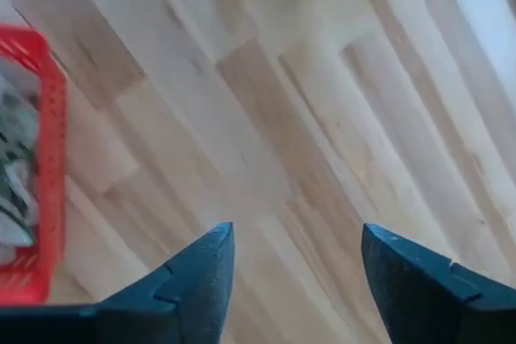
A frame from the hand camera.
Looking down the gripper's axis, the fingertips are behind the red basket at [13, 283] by 6.5cm.
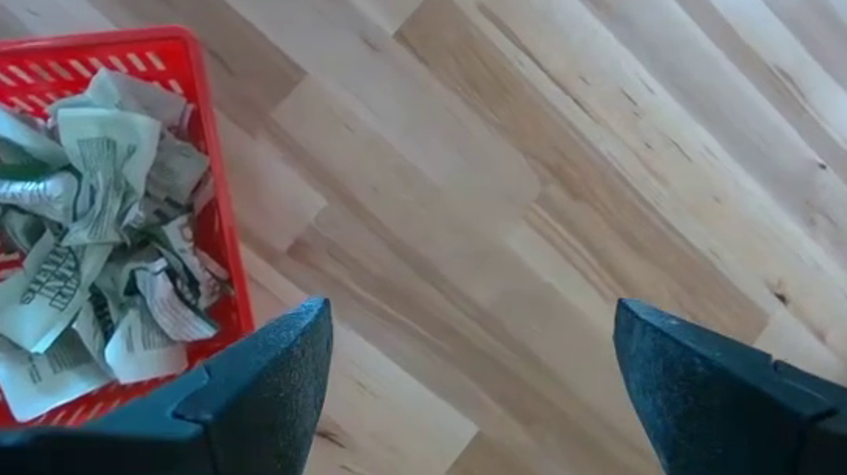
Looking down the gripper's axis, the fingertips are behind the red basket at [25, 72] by 10.7cm.
